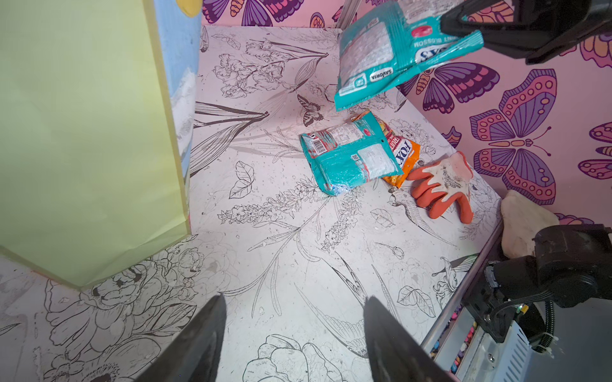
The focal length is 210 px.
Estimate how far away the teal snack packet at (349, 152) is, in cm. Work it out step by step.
True span: about 11.7 cm
Opposite edges: (340, 125), (360, 184)
Span in the image = sqrt((360 - 340)^2 + (184 - 125)^2) = 62 px
Depth = focal length * true span / span in the image = 210 * 11.7 / 62 = 39.6 cm
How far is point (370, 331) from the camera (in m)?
0.088
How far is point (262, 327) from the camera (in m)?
0.248
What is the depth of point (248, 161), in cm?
35.4
